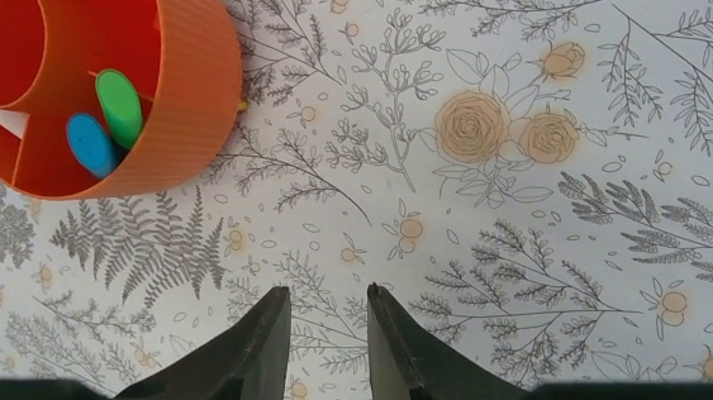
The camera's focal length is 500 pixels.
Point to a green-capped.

120,108

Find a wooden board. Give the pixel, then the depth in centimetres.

No wooden board in view.

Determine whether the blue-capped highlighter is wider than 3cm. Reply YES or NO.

NO.

